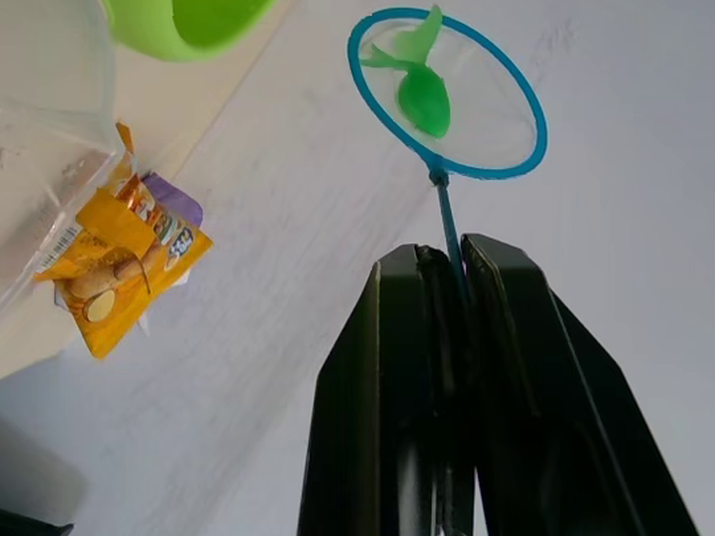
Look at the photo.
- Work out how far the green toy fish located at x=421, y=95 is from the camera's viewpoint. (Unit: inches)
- The camera is 6.6 inches from the green toy fish located at x=421, y=95.
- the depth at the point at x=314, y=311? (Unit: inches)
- Looks like 26.5 inches.
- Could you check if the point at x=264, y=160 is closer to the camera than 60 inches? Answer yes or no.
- yes
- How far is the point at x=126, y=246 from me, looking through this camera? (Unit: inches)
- Around 15.7 inches.
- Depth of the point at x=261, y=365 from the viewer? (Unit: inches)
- Depth: 27.1 inches.
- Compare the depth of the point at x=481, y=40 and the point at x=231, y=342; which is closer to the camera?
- The closer one is the point at x=481, y=40.
